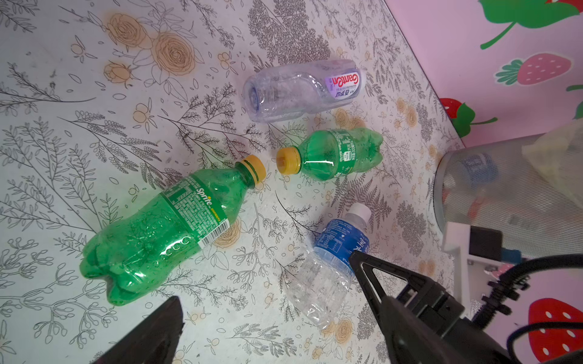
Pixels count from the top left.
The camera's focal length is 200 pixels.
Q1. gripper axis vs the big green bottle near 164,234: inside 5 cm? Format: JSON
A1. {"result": false}

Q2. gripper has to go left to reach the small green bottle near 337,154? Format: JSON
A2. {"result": false}

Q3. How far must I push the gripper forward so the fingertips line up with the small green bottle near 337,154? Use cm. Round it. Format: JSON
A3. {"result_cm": 18}

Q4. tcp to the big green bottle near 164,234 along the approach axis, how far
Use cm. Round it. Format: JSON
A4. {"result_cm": 7}

